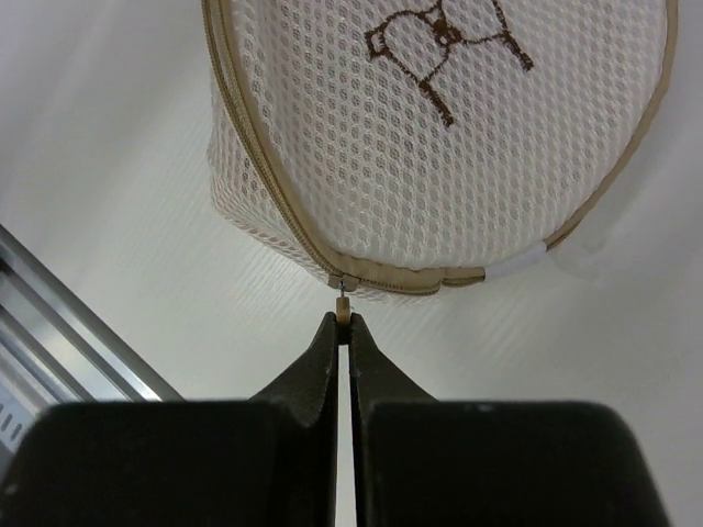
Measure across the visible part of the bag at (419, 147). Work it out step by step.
True size ≈ 15.3 cm
Edges: (209, 147), (636, 147)
Apparent size = 636 − 209 = 427 px
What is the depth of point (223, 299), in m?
0.28
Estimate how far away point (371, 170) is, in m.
0.13
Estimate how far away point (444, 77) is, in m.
0.14
